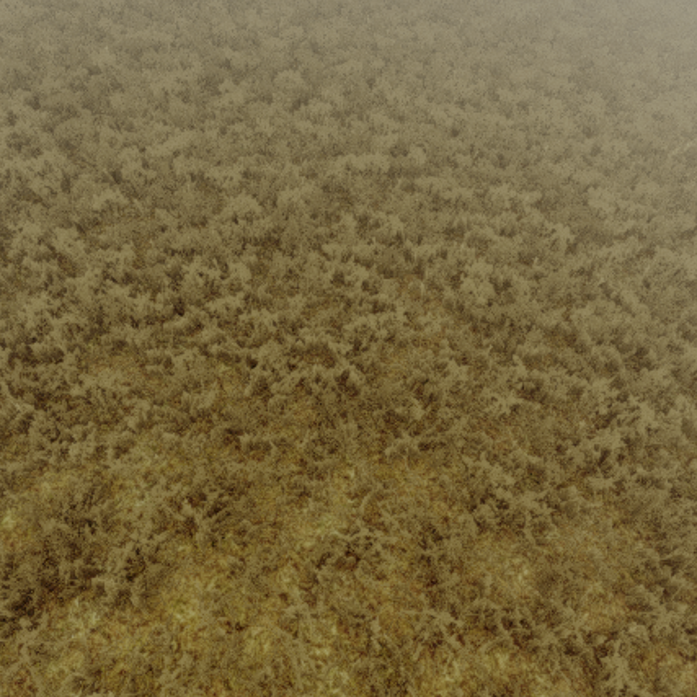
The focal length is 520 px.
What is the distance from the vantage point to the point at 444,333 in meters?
8.31

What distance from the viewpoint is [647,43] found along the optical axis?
15184 mm

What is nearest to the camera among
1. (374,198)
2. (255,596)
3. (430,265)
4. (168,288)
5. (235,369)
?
(255,596)

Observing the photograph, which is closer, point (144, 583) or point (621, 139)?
point (144, 583)

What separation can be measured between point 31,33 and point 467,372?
1306 centimetres

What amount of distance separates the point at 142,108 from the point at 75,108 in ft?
4.09

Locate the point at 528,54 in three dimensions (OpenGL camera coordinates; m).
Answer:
(5.08, 8.30, -14.32)

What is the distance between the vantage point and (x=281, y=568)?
19.8 feet

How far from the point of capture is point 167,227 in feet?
30.2

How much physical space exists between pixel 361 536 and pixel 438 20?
604 inches

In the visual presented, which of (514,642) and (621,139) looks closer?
(514,642)

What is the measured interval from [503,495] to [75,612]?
4.81 metres

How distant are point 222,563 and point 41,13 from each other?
47.5 feet

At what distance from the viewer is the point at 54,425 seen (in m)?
6.66

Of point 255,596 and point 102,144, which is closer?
point 255,596

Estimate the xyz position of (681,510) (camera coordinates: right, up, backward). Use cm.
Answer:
(418, -202, -643)

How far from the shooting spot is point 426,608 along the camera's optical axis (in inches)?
210

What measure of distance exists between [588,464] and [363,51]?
1111cm

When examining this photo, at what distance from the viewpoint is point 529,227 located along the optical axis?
32.3 feet

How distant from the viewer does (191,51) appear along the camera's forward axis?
12.8m

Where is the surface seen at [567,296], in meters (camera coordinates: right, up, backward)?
(3.88, 0.93, -9.06)

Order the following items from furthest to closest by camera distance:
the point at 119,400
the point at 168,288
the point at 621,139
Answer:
the point at 621,139 → the point at 168,288 → the point at 119,400

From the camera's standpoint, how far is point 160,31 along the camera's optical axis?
1315cm
